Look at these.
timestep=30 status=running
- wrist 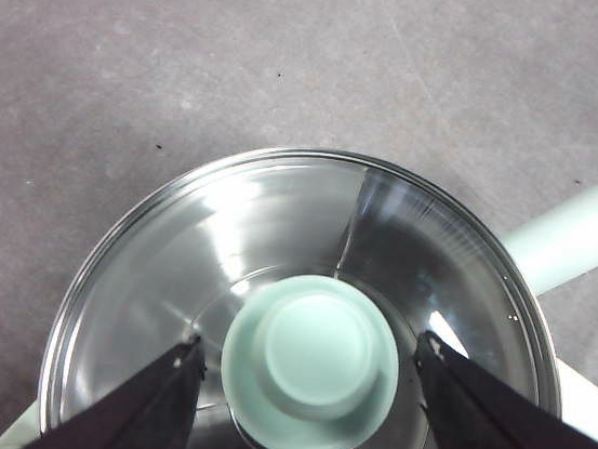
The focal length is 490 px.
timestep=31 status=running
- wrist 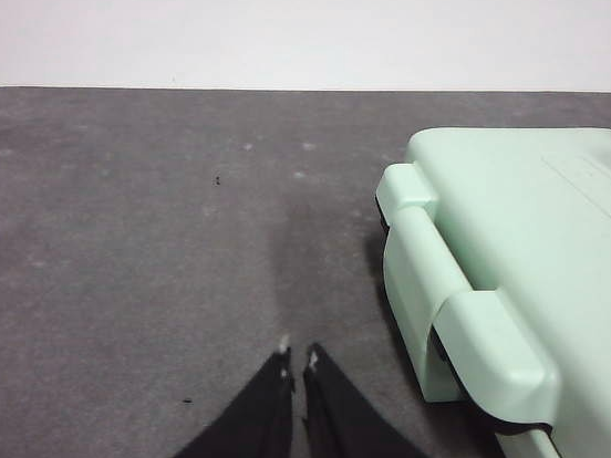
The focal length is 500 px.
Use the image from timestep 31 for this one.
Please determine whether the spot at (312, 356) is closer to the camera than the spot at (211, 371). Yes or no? yes
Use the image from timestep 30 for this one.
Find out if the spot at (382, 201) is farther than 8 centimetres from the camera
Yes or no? yes
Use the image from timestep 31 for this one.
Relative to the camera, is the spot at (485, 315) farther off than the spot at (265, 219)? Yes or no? no
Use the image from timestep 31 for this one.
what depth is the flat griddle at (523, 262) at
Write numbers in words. twenty-one centimetres
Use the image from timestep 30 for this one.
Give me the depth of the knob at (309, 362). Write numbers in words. eleven centimetres
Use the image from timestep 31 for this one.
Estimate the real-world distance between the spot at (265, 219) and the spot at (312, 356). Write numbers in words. twenty-nine centimetres
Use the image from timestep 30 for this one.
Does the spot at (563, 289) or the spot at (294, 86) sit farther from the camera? the spot at (294, 86)
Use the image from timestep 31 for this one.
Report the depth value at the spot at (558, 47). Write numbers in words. seventy-one centimetres
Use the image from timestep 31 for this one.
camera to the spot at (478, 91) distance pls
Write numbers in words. seventy-three centimetres
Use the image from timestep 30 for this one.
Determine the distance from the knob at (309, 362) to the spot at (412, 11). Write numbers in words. thirty-six centimetres
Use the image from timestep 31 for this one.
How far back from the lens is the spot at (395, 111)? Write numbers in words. sixty-four centimetres
